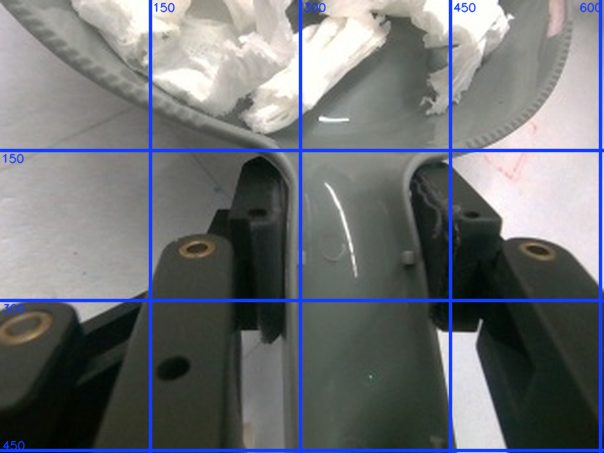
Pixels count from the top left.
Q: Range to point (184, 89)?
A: 3.7 in.
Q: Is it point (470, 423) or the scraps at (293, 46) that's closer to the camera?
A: The scraps at (293, 46).
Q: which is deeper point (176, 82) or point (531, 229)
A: Point (531, 229).
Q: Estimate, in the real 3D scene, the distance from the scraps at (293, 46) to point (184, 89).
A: 1.3 in.
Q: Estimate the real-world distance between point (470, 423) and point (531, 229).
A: 3.6 in.
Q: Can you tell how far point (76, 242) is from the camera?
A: 4.9 in.
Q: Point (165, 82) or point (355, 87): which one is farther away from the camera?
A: Point (355, 87).
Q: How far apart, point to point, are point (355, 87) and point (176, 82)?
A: 2.1 in.
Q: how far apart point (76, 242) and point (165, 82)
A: 2.4 in.
